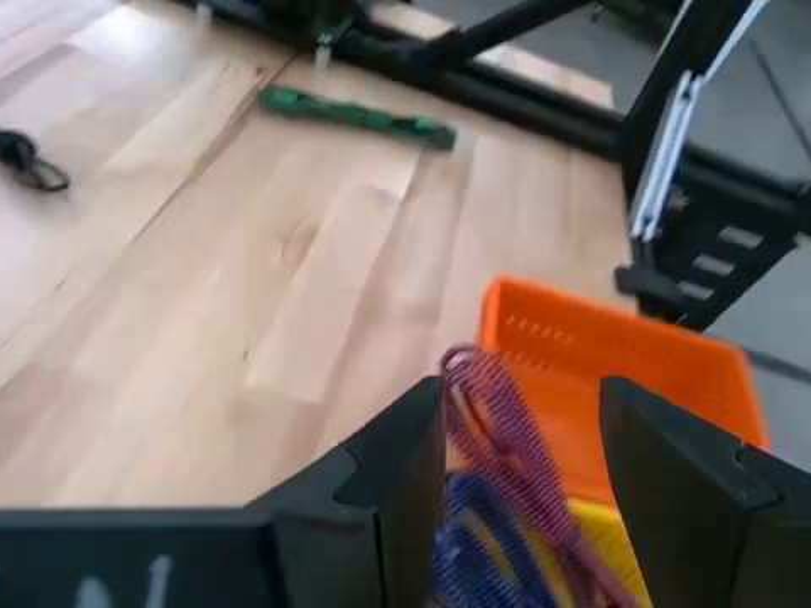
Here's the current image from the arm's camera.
> Should someone behind the camera, looking the same way, grab the black strap @ (12, 149) with their right or left hand if they want to reach across their body?
right
> From the camera's perspective, should a hand pushing the black strap @ (12, 149) sideways toward the gripper start on its left or right side?
left
